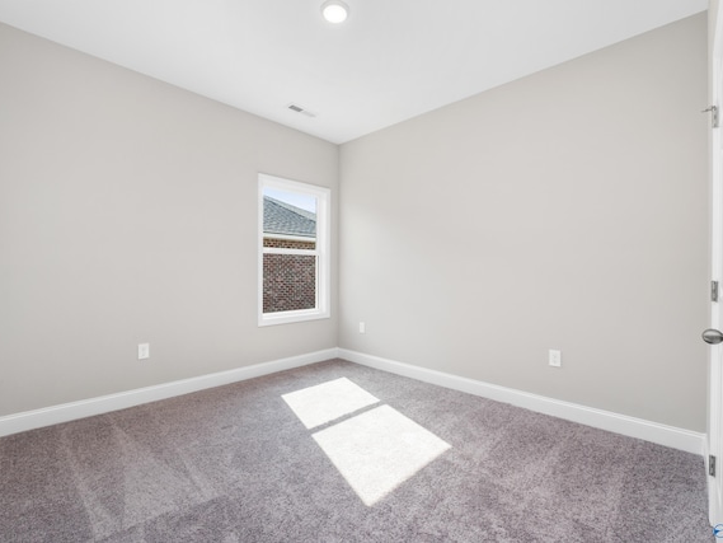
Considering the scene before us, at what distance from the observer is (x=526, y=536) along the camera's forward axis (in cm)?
151

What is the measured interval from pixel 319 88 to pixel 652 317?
3.00 metres

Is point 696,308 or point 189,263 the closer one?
point 696,308

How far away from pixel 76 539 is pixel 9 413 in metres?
1.46

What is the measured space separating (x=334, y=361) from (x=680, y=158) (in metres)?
3.49

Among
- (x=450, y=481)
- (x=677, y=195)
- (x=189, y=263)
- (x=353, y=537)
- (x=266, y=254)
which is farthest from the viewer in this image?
(x=266, y=254)

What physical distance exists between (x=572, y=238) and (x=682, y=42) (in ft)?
4.26

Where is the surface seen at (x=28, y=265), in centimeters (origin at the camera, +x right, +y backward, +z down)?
(-223, -243, -4)

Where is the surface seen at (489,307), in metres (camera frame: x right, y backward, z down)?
(1.09, -3.10, 0.30)

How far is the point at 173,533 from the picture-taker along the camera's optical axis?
1507mm

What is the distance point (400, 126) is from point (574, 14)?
5.97 ft

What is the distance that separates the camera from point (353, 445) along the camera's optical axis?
7.44 ft

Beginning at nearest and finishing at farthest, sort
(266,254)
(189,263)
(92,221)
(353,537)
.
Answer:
(353,537), (92,221), (189,263), (266,254)

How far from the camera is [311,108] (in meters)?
3.53

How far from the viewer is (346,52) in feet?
8.61

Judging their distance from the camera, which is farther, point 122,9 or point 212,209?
point 212,209

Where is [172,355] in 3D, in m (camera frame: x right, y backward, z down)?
(-1.62, -3.12, 0.72)

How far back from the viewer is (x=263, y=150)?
3752 millimetres

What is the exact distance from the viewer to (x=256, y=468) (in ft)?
6.59

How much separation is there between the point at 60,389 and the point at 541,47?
413cm

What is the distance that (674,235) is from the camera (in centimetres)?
226

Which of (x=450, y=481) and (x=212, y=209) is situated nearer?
(x=450, y=481)

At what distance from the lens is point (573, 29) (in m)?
2.36
